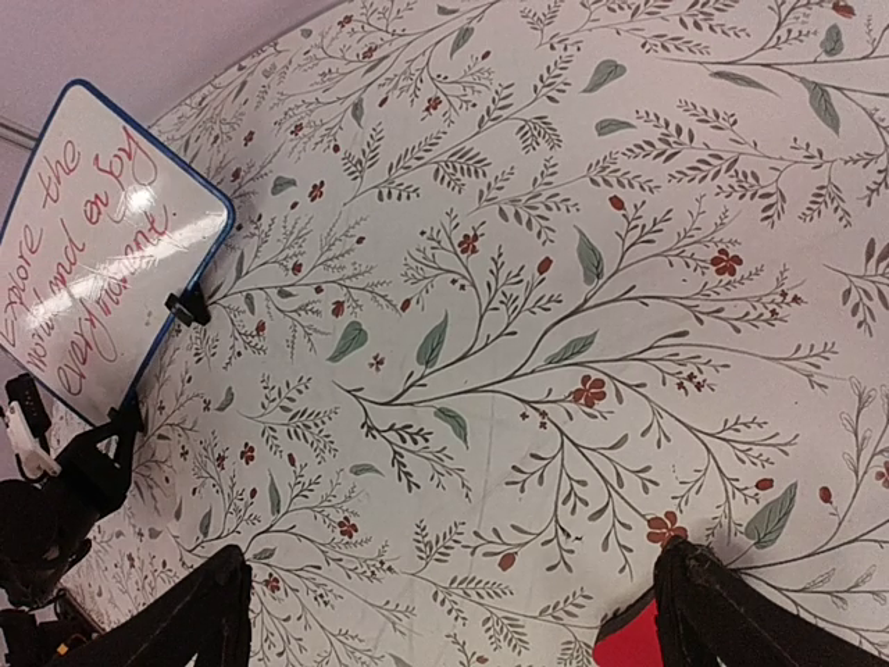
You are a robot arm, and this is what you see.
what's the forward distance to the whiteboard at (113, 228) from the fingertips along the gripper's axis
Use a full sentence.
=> Depth-wise, along the approach, the whiteboard at (113, 228) lies in front of the fingers by 28.3 centimeters.
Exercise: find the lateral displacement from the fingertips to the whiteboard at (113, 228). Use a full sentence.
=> Measured left/right from the fingertips, the whiteboard at (113, 228) sits 29.2 centimeters left.
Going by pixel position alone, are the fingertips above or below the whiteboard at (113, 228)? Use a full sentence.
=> The fingertips appear below the whiteboard at (113, 228) in the 2D image.
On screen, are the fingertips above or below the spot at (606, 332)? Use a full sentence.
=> The fingertips appear below the spot at (606, 332) in the camera image.
